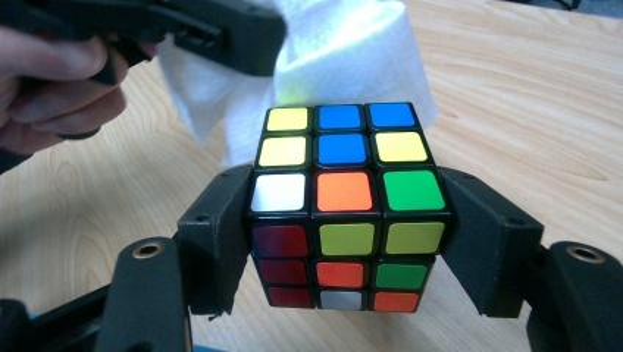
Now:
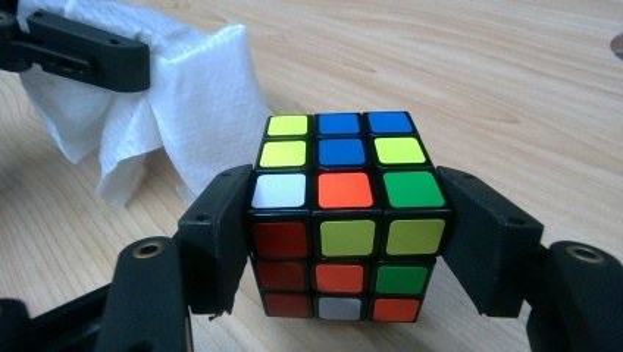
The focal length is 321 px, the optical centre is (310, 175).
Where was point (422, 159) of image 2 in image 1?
on the gripper
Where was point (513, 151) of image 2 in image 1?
[600, 209]
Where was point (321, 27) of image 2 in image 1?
hidden
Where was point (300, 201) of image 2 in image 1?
moved
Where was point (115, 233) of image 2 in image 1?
hidden
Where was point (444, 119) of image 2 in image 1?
[527, 170]
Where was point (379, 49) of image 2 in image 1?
[462, 95]
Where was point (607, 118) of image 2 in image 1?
out of view
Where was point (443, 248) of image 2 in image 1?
on the gripper
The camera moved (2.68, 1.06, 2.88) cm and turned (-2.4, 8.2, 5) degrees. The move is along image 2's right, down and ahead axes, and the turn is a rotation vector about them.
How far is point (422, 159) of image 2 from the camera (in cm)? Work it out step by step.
Same point in image 1: it moves with the camera, so can't triangulate
Depth ≈ 8.8 cm
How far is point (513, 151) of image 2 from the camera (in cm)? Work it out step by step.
Same point in image 1: (600, 209)
Lens distortion: small
Corrected for the turn = (600, 209) rotated by (2.4, -8.2, -5) degrees = (526, 172)
Shift in y = 172 - 151 = 21 px
Pixels from centre = 172 - 175 = -3 px
Depth = (focal length * move down - pixels from centre * move ahead) / shift = (321 * 1.06 - (-3) * 2.88) / 21 = (340.26 - (-8.64)) / 21 = 348.9 / 21 = 16.6 cm
